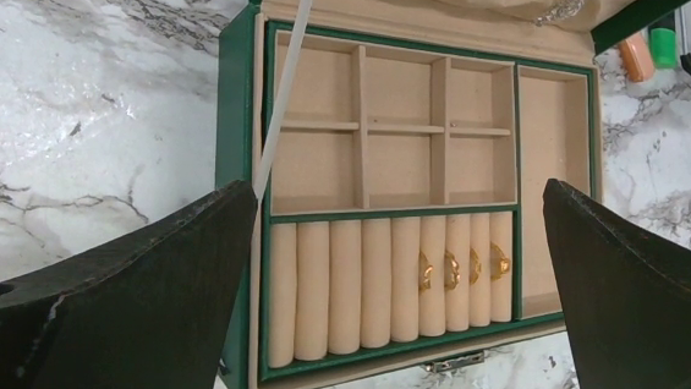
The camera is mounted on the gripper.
How far must I push the gripper forward so the fingertips line up with the green lid located at (657,45)? Use cm. Digits only.
27.8

